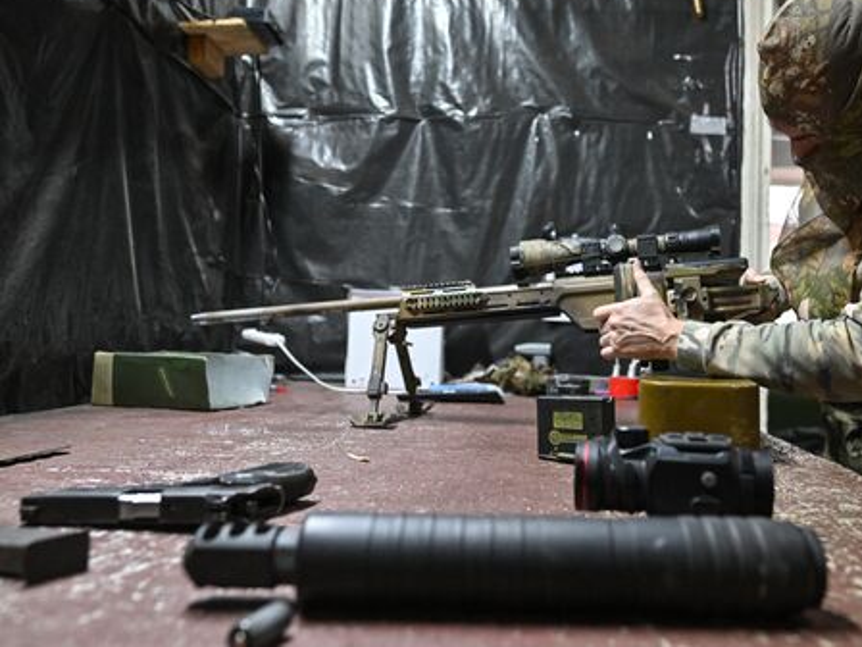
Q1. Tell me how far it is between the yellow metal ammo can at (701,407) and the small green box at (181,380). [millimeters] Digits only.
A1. 1082

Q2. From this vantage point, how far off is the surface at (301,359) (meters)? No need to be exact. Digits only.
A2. 2.39

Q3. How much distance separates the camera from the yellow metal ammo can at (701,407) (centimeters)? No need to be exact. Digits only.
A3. 108

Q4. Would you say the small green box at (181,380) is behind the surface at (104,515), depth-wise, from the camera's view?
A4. yes

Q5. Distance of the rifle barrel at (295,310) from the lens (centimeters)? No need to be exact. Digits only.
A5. 170

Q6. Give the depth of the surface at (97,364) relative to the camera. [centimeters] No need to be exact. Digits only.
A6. 169

